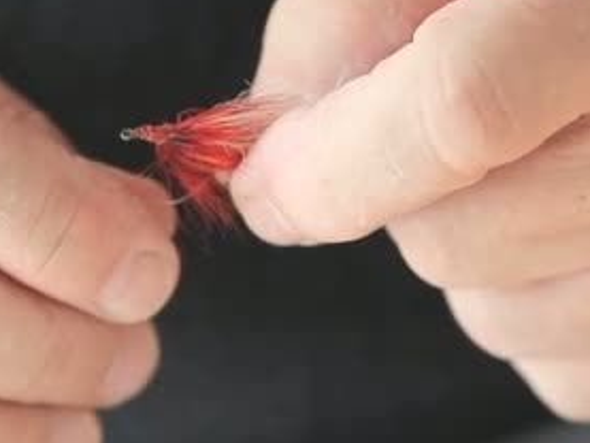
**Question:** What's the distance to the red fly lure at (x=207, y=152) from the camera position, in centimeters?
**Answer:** It's 31.7 cm away.

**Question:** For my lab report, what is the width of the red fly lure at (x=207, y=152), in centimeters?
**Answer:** Close to 1.8 cm.

